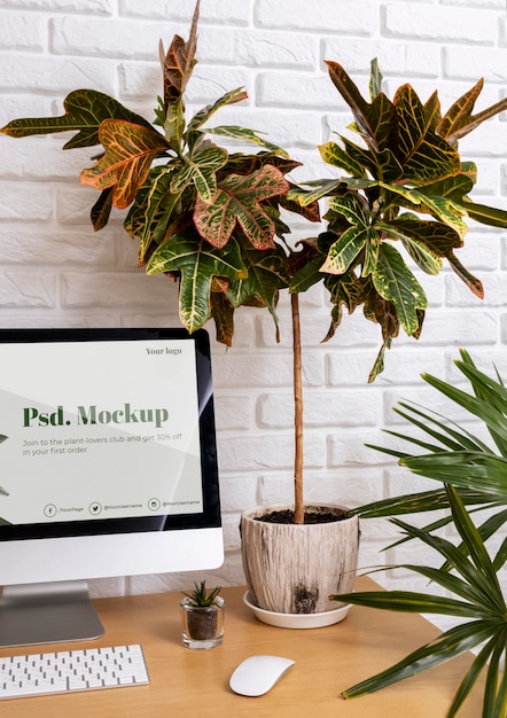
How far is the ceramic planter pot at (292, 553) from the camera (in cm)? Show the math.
Opposite edges: (241, 554), (358, 554)
Real size ≈ 18.4 cm
Size in the image = 358 - 241 = 117 px
Focal length ≈ 800 px
Depth = focal length × real size / size in the image = 800 × 18.4 / 117 = 125.8 cm
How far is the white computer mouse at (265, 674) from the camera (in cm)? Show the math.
Opposite edges: (229, 688), (294, 662)
Real size ≈ 9.1 cm
Size in the image = √((294 - 229)² + (688 - 662)²) = 70 px
Depth = focal length × real size / size in the image = 800 × 9.1 / 70 = 104.0 cm
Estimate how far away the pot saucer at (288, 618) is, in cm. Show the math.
Opposite edges: (243, 602), (347, 615)
Real size ≈ 16.5 cm
Size in the image = √((347 - 243)² + (615 - 602)²) = 105 px
Depth = focal length × real size / size in the image = 800 × 16.5 / 105 = 125.7 cm
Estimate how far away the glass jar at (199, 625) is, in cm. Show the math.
Opposite edges: (217, 596), (216, 646)
Real size ≈ 7.4 cm
Size in the image = √((217 - 216)² + (646 - 596)²) = 50 px
Depth = focal length × real size / size in the image = 800 × 7.4 / 50 = 118.4 cm
